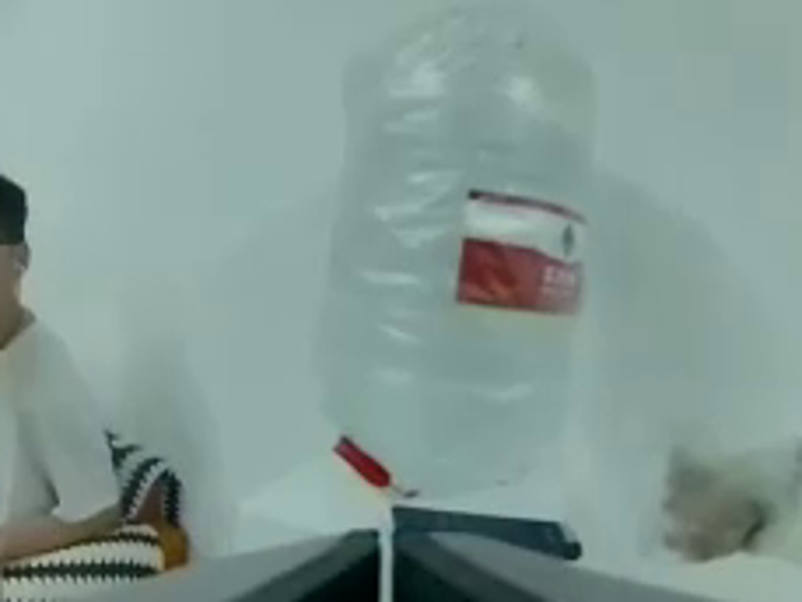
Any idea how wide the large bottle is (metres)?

Around 0.236m, I'd say.

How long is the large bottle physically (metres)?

Probably 0.447m.

